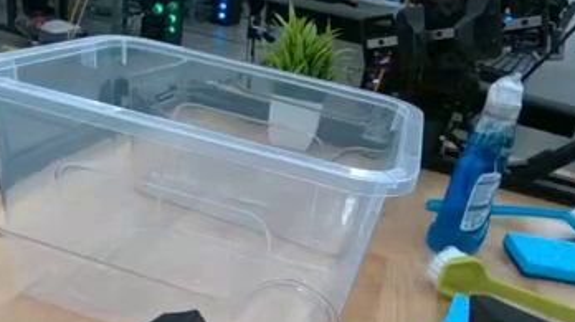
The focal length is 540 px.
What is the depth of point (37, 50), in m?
0.341
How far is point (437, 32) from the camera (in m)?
0.545
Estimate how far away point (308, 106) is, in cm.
41.6
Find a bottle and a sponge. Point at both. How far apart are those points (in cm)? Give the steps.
Bottle: pixel (456, 232), depth ≈ 50.3 cm
Sponge: pixel (549, 258), depth ≈ 51.8 cm
Gap in the image plane ≈ 9.9 cm
Depth gap = 51.8 - 50.3 = 1.5 cm
Distance = sqrt(gap in the image plane^2 + depth gap^2) = sqrt(9.9^2 + 1.5^2) = 10.0 cm
